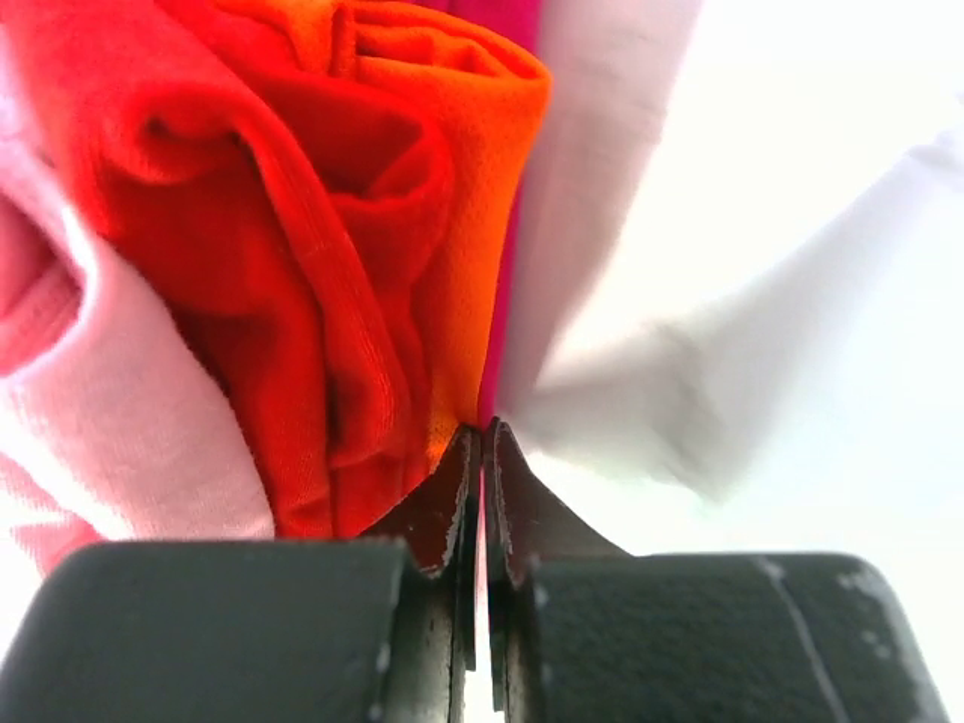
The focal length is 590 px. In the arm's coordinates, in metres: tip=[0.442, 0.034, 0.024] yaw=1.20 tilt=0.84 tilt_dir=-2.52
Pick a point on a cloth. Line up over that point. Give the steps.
Cloth: at (484, 86)
Spot straight below the gripper: (510, 422)
Error right in the image: about 0.003 m
Error up in the image: about 0.080 m
Image right, in the arm's axes = (cos(yaw), sin(yaw)) = (cos(1.20), sin(1.20)) = (0.362, 0.932)
Image up, in the arm's axes = (-sin(yaw), cos(yaw)) = (-0.932, 0.362)
Move = error right * image right + error up * image up = 0.003 * (0.362, 0.932) + 0.080 * (-0.932, 0.362) = (-0.073, 0.032) m
Target = tip + move = (0.442, 0.034) + (-0.073, 0.032) = (0.369, 0.066) m
Distance to move = sqrt((-0.073)^2 + 0.032^2) = 0.080 m
Lined up already (within 0.02 m)? 0.080 >= 0.02, so no
